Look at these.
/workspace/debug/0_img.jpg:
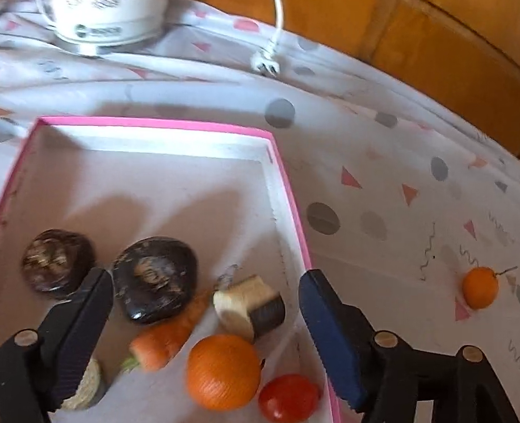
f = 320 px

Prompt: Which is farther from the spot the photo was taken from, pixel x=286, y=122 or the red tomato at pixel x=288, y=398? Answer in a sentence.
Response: Between pixel x=286, y=122 and the red tomato at pixel x=288, y=398, the more distant from the lens is pixel x=286, y=122.

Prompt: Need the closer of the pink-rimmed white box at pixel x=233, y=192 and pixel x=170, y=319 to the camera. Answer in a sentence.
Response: Of pixel x=170, y=319 and the pink-rimmed white box at pixel x=233, y=192, the one nearer the lens is pixel x=170, y=319.

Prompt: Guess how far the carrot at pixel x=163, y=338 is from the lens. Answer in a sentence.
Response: The carrot at pixel x=163, y=338 sits 143 mm from the camera.

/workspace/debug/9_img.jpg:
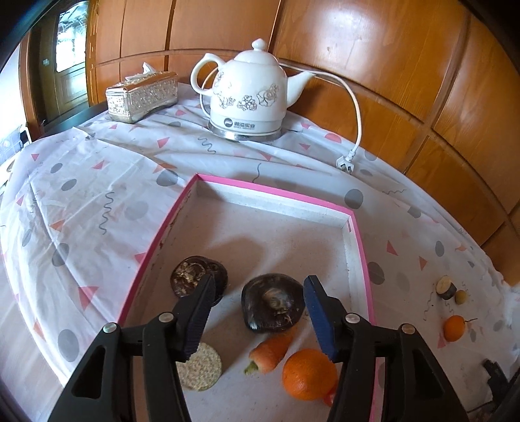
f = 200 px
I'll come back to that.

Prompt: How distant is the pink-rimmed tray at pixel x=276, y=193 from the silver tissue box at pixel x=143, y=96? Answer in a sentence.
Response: The distance separating the silver tissue box at pixel x=143, y=96 and the pink-rimmed tray at pixel x=276, y=193 is roughly 396 mm.

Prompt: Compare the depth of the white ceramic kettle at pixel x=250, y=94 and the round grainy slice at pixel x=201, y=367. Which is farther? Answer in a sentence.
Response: Given the white ceramic kettle at pixel x=250, y=94 and the round grainy slice at pixel x=201, y=367, the farther one from the lens is the white ceramic kettle.

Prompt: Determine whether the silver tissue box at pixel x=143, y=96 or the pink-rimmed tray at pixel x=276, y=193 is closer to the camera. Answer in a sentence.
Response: Comparing the silver tissue box at pixel x=143, y=96 with the pink-rimmed tray at pixel x=276, y=193, the nearer to the camera is the pink-rimmed tray.

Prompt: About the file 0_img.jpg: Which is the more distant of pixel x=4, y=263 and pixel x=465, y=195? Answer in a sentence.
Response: Comparing how far pixel x=4, y=263 and pixel x=465, y=195 are from the camera, the farther is pixel x=465, y=195.

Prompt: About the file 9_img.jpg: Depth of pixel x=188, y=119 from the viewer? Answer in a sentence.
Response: Pixel x=188, y=119 appears at a camera distance of 364 mm.

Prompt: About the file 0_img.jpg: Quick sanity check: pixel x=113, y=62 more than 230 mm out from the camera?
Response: yes

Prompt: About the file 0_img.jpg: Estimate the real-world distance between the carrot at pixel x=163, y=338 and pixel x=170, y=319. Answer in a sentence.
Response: The actual distance between the carrot at pixel x=163, y=338 and pixel x=170, y=319 is close to 13 mm.

